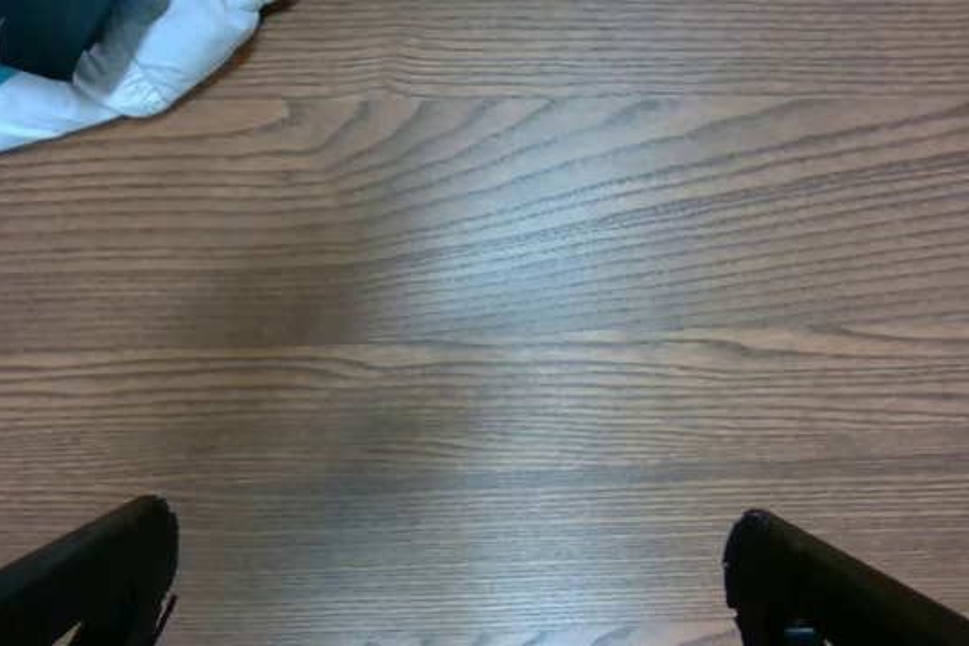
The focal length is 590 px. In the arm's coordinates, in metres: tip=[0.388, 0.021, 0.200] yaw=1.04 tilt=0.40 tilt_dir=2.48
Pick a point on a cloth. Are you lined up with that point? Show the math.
Cloth: at (169, 38)
Going straight down, the gripper lands at: (430, 364)
Gap right in the image ≈ -0.112 m
Gap up in the image ≈ 0.144 m
Image right, in the arm's axes = (cos(yaw), sin(yaw)) = (cos(1.04), sin(1.04)) = (0.506, 0.862)
Image up, in the arm's axes = (-sin(yaw), cos(yaw)) = (-0.862, 0.506)
Move = gap right · image right + gap up · image up = -0.112 · (0.506, 0.862) + 0.144 · (-0.862, 0.506) = (-0.181, -0.024) m
Target = tip + move = (0.388, 0.021) + (-0.181, -0.024) = (0.207, -0.003) m
Length of the move = √((-0.181)² + (-0.024)²) = 0.183 m
Lined up (within 0.02 m)? 0.183 ≥ 0.02, so no
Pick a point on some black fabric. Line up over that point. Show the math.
Black fabric: at (33, 34)
Going straight down, the gripper lands at: (430, 364)
Gap right in the image ≈ -0.147 m
Gap up in the image ≈ 0.130 m
Image right, in the arm's axes = (cos(yaw), sin(yaw)) = (cos(1.04), sin(1.04)) = (0.506, 0.862)
Image up, in the arm's axes = (-sin(yaw), cos(yaw)) = (-0.862, 0.506)
Move = gap right · image right + gap up · image up = -0.147 · (0.506, 0.862) + 0.130 · (-0.862, 0.506) = (-0.186, -0.061) m
Target = tip + move = (0.388, 0.021) + (-0.186, -0.061) = (0.202, -0.040) m
Length of the move = √((-0.186)² + (-0.061)²) = 0.196 m
Lined up before the move (within 0.02 m)? 0.196 ≥ 0.02, so no
